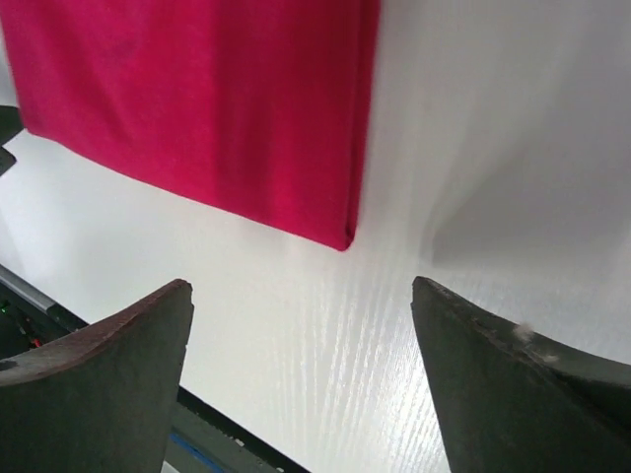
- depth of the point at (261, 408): 26.9 centimeters
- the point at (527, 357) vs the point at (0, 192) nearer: the point at (527, 357)
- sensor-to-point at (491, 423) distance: 8.9 centimeters
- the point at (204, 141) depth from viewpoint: 16.7 centimeters
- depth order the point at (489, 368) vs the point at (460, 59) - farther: the point at (460, 59)
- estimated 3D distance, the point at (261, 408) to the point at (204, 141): 18.0 centimeters
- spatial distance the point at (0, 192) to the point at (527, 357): 41.0 centimeters
